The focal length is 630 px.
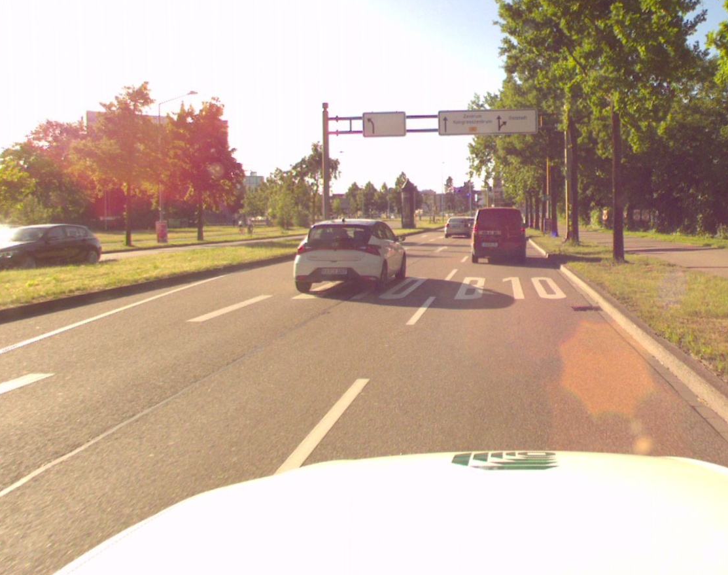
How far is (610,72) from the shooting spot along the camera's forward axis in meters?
14.1

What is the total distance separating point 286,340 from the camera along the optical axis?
8149mm

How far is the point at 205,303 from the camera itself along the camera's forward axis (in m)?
11.5

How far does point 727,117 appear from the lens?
92.0ft

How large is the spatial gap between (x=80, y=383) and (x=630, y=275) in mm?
10243

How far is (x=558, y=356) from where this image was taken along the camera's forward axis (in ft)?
21.2

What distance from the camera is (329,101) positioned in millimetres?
32255

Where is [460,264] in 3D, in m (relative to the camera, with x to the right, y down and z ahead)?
(2.99, -0.68, 18.86)

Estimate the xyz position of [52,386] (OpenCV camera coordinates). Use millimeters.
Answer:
(-2641, 807, 6455)

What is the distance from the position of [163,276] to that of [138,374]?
349 inches

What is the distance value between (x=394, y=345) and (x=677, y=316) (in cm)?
356

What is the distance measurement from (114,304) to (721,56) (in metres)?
10.3

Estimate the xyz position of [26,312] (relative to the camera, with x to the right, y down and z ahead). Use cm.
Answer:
(-499, 29, 1116)

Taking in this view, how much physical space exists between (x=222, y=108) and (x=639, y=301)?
152ft

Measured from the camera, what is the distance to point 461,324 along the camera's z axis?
8652mm

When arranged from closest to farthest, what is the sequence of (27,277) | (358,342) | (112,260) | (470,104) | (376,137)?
1. (358,342)
2. (27,277)
3. (112,260)
4. (376,137)
5. (470,104)

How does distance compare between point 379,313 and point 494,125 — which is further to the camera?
point 494,125

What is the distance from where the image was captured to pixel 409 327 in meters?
8.64

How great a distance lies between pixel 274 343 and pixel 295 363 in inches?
43.1

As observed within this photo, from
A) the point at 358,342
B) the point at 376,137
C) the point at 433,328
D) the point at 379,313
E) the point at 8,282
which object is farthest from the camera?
the point at 376,137

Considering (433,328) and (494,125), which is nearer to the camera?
(433,328)

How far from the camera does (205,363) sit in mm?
7080

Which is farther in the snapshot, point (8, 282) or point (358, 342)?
point (8, 282)
